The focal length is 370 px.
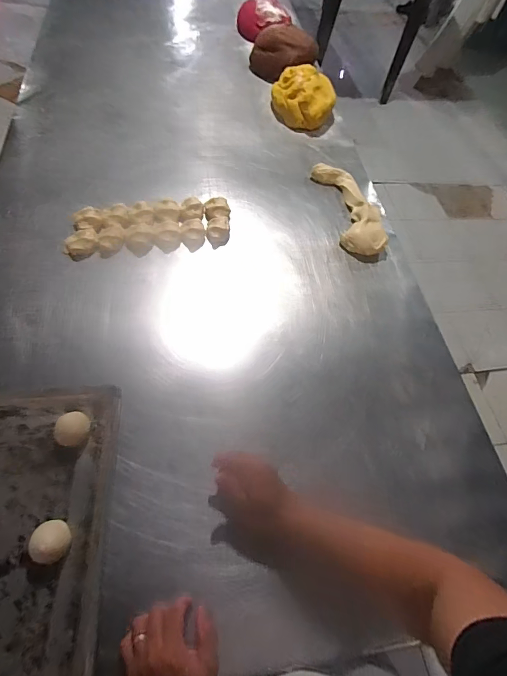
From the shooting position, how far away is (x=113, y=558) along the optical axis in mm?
533

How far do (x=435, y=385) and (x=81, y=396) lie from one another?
641 millimetres

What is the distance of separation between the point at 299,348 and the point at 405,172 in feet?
6.908

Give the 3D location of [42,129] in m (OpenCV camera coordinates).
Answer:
(-0.606, -0.600, 0.998)

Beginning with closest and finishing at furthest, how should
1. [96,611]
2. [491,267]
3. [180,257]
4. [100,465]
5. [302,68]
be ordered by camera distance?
[96,611], [100,465], [180,257], [302,68], [491,267]

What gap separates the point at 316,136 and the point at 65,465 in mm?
1040

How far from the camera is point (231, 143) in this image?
1.006m

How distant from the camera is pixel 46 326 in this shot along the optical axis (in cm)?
68.8

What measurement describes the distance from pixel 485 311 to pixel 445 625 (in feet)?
6.065

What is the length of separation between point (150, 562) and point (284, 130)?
108.0 cm

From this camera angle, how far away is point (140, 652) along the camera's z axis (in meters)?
0.459

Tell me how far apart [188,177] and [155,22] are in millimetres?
916

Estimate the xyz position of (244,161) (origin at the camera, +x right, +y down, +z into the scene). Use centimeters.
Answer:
(-2.7, -48.1, 98.1)

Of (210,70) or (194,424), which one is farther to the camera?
(210,70)

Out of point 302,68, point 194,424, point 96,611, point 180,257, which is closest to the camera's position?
point 96,611

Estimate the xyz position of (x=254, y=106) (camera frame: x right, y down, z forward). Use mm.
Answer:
(1, -709, 1096)

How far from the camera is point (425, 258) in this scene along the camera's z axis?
1967 mm

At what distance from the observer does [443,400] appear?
700 millimetres

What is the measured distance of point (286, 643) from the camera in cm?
53.8

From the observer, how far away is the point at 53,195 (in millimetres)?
855

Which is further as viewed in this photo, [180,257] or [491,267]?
[491,267]

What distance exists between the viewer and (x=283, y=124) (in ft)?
3.545

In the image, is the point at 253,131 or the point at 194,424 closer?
the point at 194,424
